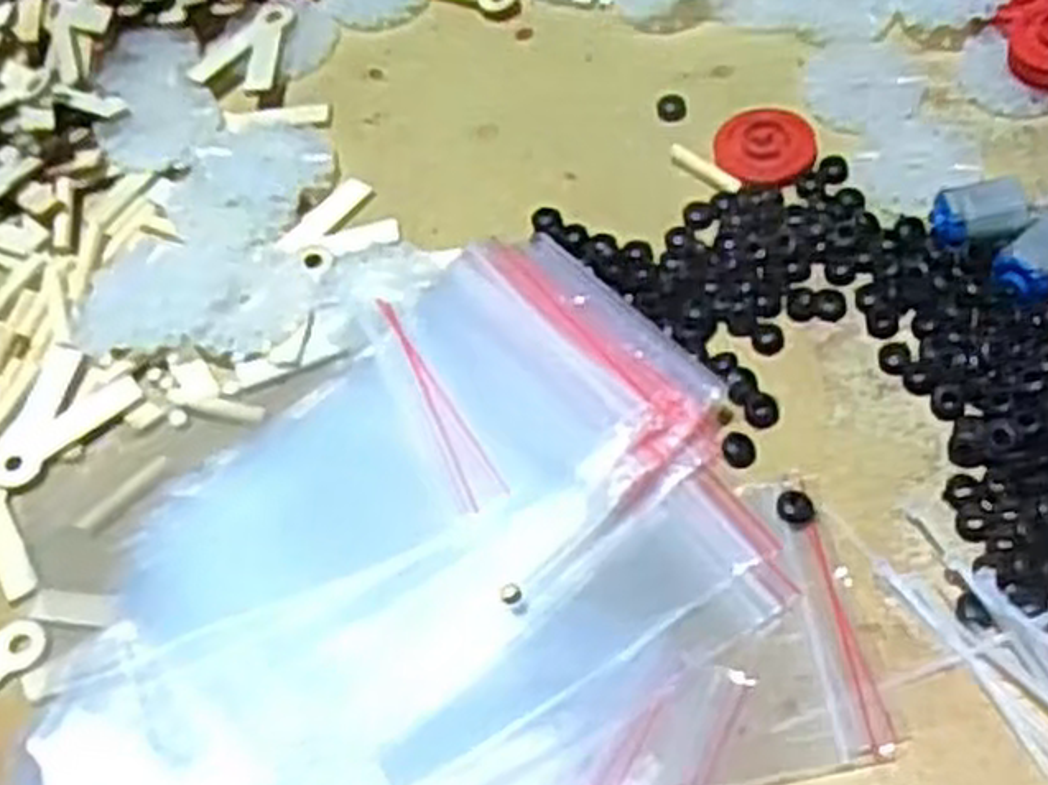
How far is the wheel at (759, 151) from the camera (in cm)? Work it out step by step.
Endpoints: (712, 146), (818, 146)
True size ≈ 3.4 cm
Size in pixels = 818 - 712 = 106 px
Focal length ≈ 1240 px
Depth = focal length × true size / size in pixels = 1240 × 3.4 / 106 = 39.8 cm
